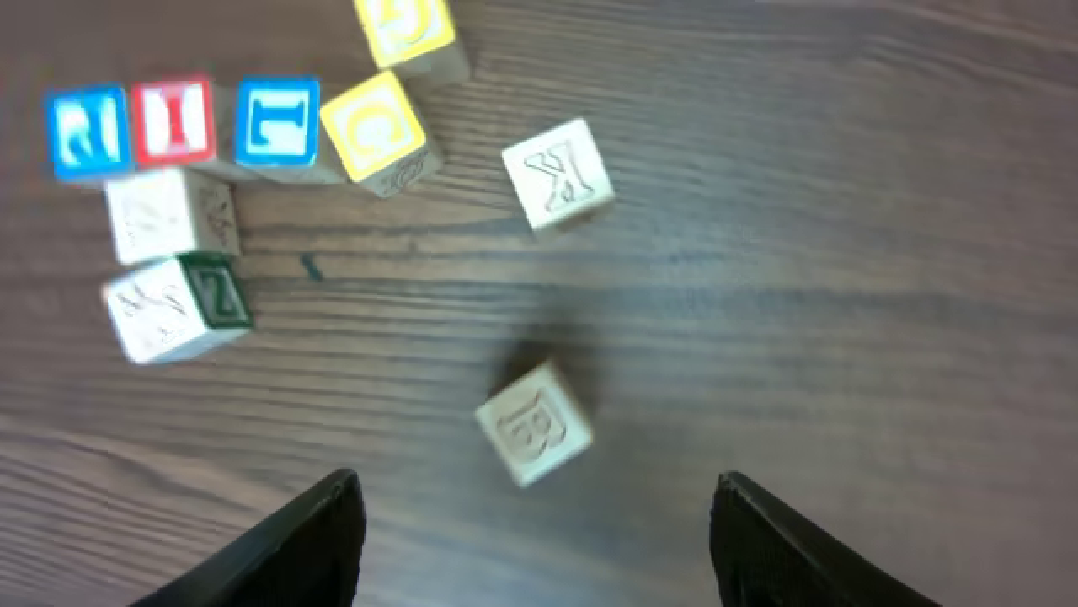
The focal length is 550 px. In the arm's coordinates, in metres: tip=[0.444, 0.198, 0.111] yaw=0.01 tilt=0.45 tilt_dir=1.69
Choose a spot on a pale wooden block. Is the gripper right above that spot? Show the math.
Pale wooden block: at (533, 420)
Going straight down, the gripper lands at: (549, 411)
Offset right in the picture ≈ -0.005 m
Offset up in the picture ≈ -0.004 m
Picture right, in the arm's axes = (cos(yaw), sin(yaw)) = (cos(0.01), sin(0.01)) = (1.000, 0.010)
Picture up, in the arm's axes = (-sin(yaw), cos(yaw)) = (-0.010, 1.000)
Move = offset right × picture right + offset up × picture up = -0.005 × (1.000, 0.010) + (-0.004) × (-0.010, 1.000) = (-0.005, -0.004) m
New position = tip + move = (0.444, 0.198) + (-0.005, -0.004) = (0.439, 0.194) m
Length of the move = √((-0.005)² + (-0.004)²) = 0.006 m
Lined up (within 0.02 m)? 0.006 < 0.02, so yes
